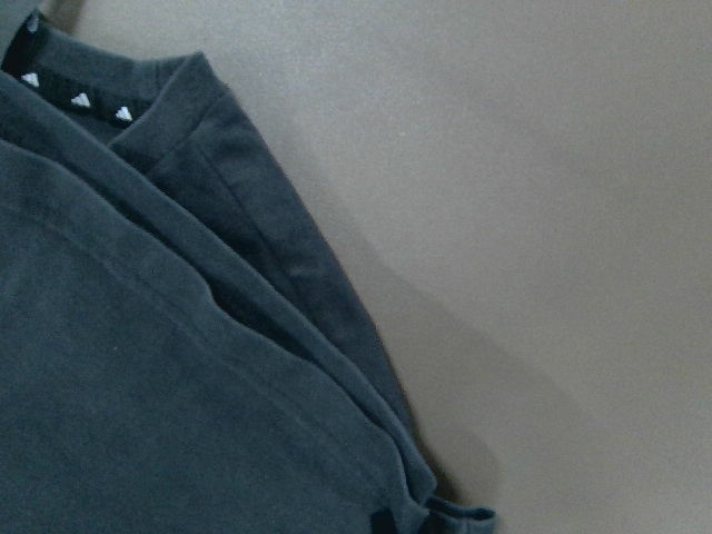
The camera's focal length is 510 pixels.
The depth of the spot at x=263, y=184 is 16.9 cm.
The camera's distance to the spot at x=398, y=219 comes out to 17.0 cm.
The photo places the spot at x=596, y=308 at a depth of 16.0 cm.
The depth of the spot at x=407, y=58 is 17.0 cm.
The spot at x=684, y=491 is at a depth of 15.6 cm.
The distance between the lens and the spot at x=255, y=325 is 17.1 cm.
In camera coordinates, the spot at x=424, y=114 has a depth of 16.9 cm.
